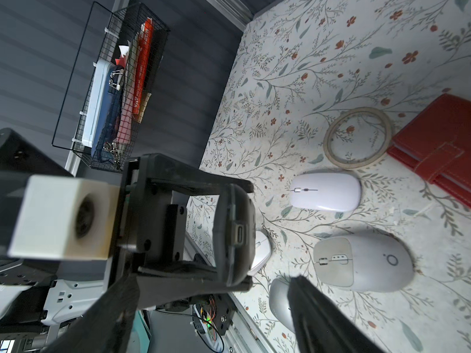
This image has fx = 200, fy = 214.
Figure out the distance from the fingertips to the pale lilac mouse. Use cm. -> Approximately 27.0cm
